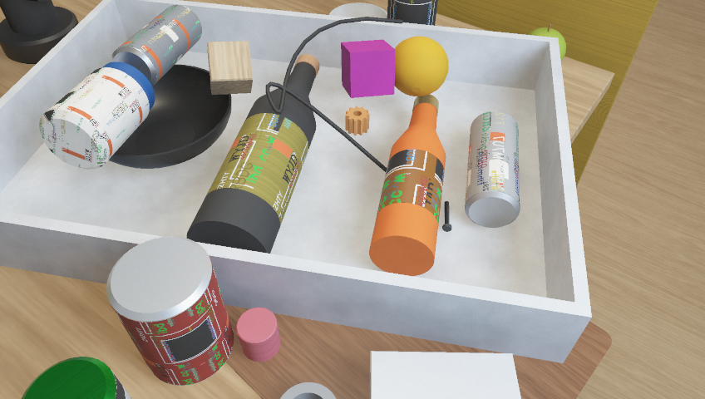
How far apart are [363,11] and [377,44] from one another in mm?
266

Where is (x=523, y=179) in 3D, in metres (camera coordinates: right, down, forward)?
(0.191, -0.023, 0.606)

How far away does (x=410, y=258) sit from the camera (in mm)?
493

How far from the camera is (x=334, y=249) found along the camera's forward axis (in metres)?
0.54

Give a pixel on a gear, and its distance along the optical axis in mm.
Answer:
(357,120), 641 mm

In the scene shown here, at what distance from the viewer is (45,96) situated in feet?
2.09

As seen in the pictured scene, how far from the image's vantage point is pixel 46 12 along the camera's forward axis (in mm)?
752

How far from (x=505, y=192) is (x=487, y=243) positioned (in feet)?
0.19

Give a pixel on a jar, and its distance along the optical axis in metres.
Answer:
(97,115), 0.507 metres

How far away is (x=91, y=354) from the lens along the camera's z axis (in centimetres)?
46.7

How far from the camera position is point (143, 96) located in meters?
0.56

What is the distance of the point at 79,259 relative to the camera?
1.606ft

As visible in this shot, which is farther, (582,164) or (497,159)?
(582,164)

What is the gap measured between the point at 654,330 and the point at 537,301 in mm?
949

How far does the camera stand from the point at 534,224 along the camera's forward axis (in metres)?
0.56

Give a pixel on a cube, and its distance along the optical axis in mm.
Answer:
[367, 68], 586 mm

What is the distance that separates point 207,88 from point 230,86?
0.244 feet

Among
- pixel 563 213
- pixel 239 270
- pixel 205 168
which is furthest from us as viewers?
pixel 205 168

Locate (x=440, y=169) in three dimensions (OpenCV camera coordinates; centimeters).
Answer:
(8.9, -3.0, 54.8)

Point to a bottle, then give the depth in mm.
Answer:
(260,169), 509 mm

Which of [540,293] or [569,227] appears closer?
[569,227]
